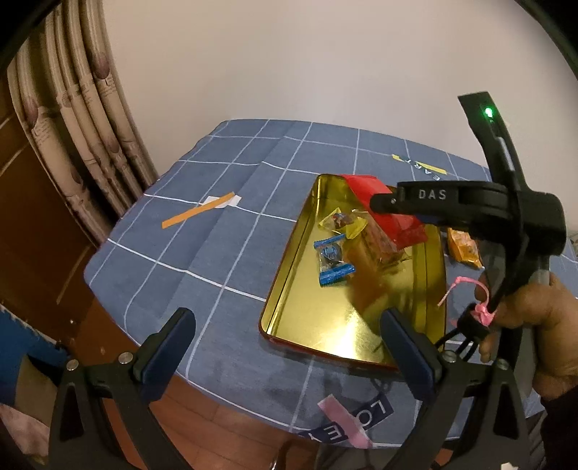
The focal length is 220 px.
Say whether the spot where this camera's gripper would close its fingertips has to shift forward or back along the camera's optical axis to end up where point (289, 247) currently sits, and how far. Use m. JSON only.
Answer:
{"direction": "forward", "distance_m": 0.105}

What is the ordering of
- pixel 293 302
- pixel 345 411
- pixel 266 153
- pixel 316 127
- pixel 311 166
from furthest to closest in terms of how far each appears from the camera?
pixel 316 127 → pixel 266 153 → pixel 311 166 → pixel 293 302 → pixel 345 411

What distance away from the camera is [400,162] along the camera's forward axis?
408 millimetres

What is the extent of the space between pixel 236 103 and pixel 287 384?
2.198ft

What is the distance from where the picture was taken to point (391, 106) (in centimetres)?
42.0

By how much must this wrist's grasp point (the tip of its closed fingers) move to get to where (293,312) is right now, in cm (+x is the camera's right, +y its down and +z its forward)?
(0.7, 3.8, 10.7)

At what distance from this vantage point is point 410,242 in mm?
200

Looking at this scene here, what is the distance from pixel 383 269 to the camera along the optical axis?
26.2 cm

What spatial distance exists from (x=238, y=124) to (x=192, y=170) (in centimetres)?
22.9

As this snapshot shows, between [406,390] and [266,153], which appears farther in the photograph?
[266,153]

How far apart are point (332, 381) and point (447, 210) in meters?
0.182

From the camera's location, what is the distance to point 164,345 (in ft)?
0.238

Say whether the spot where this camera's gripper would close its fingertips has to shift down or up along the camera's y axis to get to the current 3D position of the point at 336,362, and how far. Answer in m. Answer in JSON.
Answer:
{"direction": "down", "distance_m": 0.082}

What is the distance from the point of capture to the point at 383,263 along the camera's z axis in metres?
0.265

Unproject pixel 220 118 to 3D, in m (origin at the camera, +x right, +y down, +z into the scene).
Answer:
(-0.213, -0.403, 0.595)

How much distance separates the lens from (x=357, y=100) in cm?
44.2

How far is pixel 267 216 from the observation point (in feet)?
1.071

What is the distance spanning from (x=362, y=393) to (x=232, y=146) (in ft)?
1.724

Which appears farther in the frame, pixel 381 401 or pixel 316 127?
pixel 316 127

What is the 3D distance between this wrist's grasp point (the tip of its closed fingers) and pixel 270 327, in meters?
0.103

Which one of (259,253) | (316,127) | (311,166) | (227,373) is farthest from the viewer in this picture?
(316,127)

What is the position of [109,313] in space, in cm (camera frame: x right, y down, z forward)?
(-27.1, 10.3, 24.5)

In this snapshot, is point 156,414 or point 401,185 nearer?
point 401,185

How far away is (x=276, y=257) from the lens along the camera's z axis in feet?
0.927

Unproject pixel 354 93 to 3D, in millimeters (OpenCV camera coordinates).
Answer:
(161, -370, 429)

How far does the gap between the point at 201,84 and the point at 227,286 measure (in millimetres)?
619

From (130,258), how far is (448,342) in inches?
18.38
